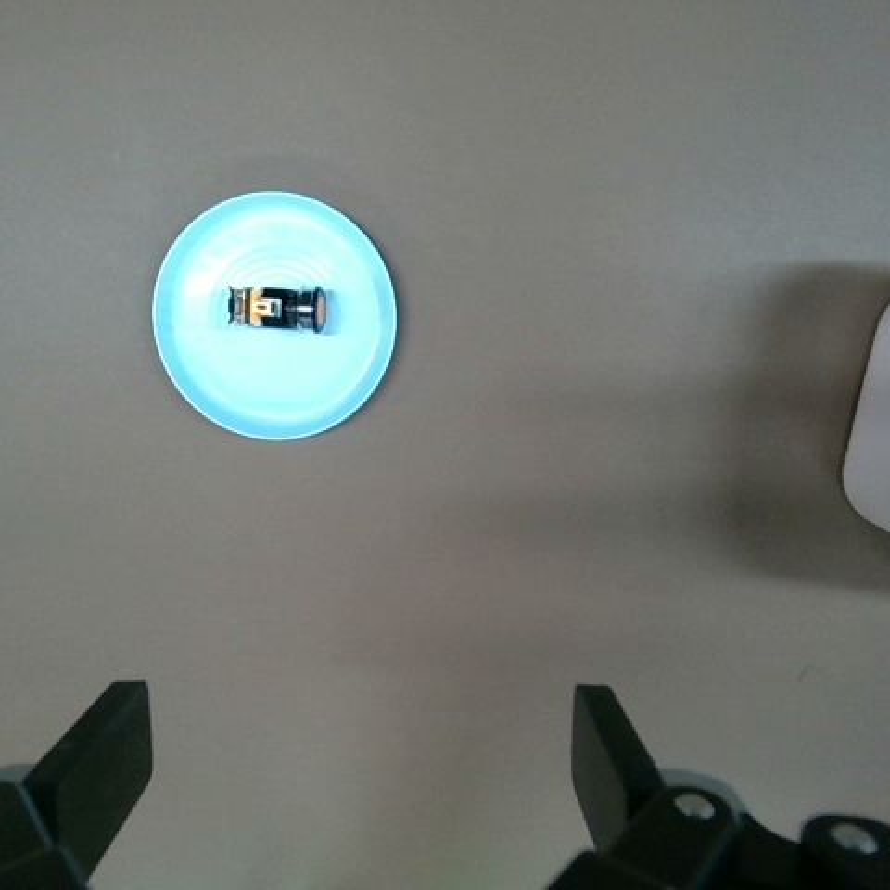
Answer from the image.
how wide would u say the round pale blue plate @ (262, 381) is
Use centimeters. Close to 18.4 centimeters.
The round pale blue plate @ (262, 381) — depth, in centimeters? It's 56.6 centimeters away.
